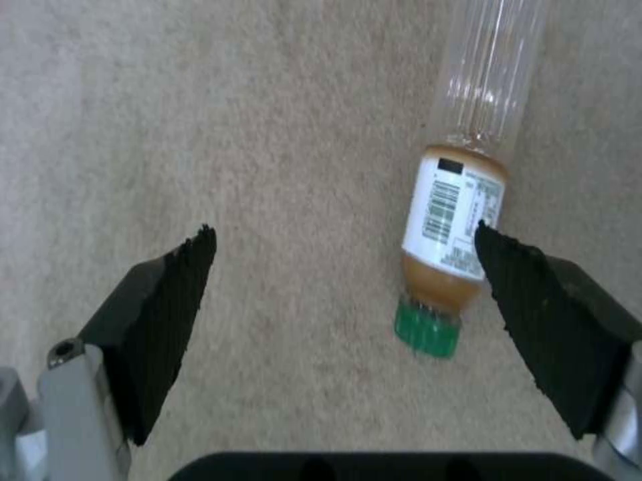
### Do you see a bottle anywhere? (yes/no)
Yes

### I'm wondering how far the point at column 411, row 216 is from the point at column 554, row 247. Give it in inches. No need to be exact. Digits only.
3

